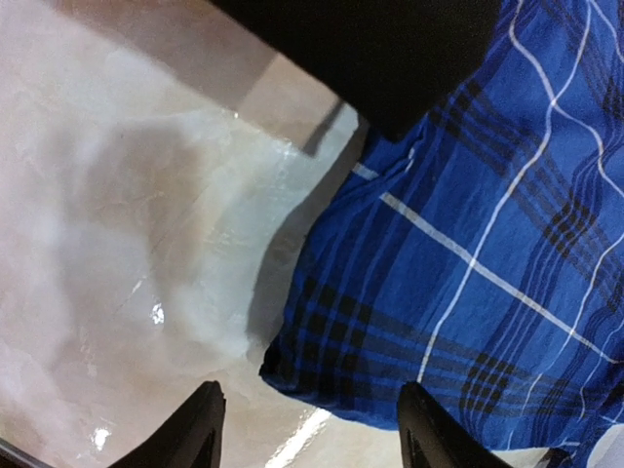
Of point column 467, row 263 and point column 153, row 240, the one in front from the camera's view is point column 153, row 240.
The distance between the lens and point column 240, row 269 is 117 millimetres.
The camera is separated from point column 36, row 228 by 93 millimetres.
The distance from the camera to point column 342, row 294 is 115 millimetres.
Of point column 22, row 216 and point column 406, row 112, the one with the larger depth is point column 22, row 216.
